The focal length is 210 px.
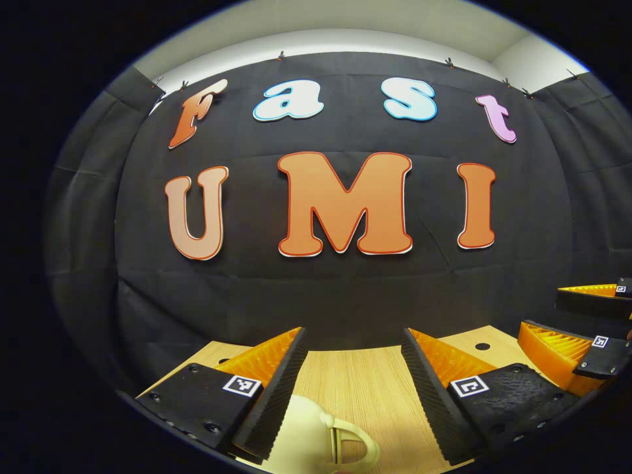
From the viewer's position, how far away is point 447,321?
1.942 ft

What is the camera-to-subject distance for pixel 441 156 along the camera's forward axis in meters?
0.524

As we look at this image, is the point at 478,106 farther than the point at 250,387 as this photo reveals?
Yes

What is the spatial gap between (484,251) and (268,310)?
766mm

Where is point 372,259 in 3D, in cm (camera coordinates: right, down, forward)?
(16.3, 7.2, 58.5)

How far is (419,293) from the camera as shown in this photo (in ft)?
1.928

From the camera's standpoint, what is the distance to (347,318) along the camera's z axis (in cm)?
62.1

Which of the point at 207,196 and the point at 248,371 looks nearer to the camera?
the point at 248,371

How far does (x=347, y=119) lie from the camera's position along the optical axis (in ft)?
1.767

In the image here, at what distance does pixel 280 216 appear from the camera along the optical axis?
1.950 feet

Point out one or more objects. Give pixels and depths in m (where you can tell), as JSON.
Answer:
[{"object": "pale wooden desk", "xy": [356, 375], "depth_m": 0.500}, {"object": "cream suitcase", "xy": [316, 438]}, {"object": "black cloth wall", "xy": [356, 296], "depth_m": 0.607}]

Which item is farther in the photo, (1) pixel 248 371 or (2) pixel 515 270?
(2) pixel 515 270

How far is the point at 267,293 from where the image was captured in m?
0.634

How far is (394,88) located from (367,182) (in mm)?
418

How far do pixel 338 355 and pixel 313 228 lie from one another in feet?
1.676

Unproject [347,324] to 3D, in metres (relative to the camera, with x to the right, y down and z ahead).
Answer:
(0.092, 0.325, 0.626)

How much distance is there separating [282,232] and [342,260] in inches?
7.55

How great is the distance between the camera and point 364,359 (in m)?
0.586
